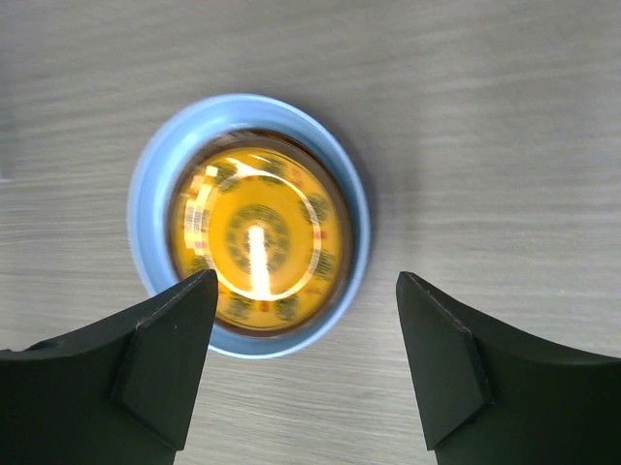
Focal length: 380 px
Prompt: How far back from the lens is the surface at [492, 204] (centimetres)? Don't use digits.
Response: Twenty-five centimetres.

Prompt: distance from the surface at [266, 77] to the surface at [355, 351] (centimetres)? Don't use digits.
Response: Twenty-two centimetres.

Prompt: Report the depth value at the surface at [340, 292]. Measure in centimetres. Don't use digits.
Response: Twenty-seven centimetres.

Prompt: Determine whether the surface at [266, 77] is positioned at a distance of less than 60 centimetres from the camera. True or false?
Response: True.

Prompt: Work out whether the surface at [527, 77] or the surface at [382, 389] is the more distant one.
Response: The surface at [382, 389].

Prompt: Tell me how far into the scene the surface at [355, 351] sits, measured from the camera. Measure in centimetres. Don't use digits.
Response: Twenty-nine centimetres.

